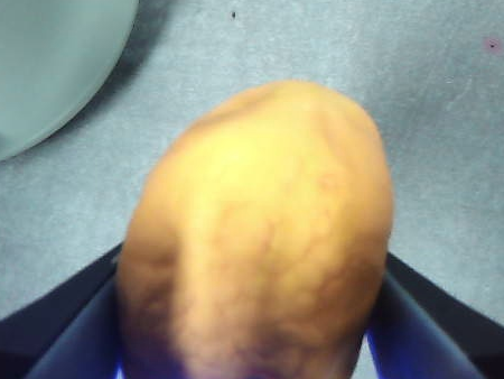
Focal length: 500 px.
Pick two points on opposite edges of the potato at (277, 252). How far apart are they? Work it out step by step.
Physical span ≈ 5.2 cm
Opposite edges: (121, 252), (386, 252)
Span in the image = 386 − 121 = 265 px
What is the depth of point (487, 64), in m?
0.30
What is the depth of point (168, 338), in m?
0.09
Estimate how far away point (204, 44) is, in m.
0.33
